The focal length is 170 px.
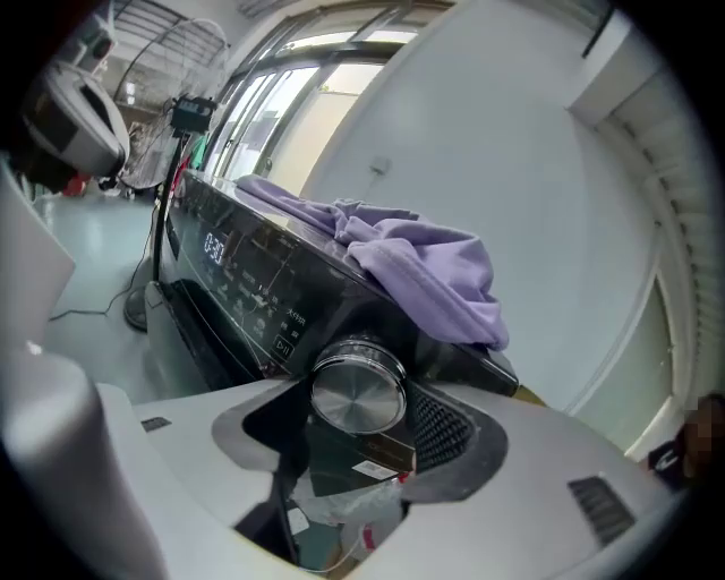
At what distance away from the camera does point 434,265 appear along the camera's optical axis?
11.0 cm

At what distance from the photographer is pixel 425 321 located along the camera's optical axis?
0.277ft

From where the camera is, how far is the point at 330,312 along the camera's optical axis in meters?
0.106

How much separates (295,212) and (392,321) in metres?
0.211

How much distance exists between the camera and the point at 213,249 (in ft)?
0.441

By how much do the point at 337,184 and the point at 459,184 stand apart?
0.631 m

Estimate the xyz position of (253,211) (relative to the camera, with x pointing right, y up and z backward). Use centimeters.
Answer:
(-8.7, 6.6, -11.9)

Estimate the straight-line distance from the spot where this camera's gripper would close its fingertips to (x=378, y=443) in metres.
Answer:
0.075

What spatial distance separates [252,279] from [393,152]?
972 mm

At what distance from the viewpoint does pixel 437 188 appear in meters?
0.703

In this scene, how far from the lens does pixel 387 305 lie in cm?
9.7

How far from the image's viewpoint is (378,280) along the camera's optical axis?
0.318 feet

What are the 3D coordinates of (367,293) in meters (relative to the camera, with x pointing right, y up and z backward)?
(0.005, -0.001, -0.099)

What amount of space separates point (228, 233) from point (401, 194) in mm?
833

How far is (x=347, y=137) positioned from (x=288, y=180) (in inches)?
30.59

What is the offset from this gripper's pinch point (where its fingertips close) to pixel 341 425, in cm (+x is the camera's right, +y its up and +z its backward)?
(-0.6, -4.5, 0.0)

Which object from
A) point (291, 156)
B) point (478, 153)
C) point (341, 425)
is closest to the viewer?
point (341, 425)

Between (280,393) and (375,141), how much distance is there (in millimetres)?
1100

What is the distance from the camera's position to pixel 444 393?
0.074 m

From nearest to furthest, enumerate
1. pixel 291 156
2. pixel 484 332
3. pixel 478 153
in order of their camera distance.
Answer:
pixel 484 332 < pixel 478 153 < pixel 291 156

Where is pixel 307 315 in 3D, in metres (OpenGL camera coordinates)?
(-0.035, -0.015, -0.110)

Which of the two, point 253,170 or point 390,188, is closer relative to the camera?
point 390,188

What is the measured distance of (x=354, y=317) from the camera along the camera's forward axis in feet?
0.338

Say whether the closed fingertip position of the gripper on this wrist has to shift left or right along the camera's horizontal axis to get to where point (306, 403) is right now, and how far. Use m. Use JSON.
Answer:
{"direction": "left", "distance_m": 0.028}

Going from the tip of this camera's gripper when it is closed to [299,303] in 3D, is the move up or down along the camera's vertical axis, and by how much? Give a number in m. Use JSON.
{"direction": "up", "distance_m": 0.046}

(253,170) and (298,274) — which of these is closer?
(298,274)

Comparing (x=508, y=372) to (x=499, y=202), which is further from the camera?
(x=499, y=202)
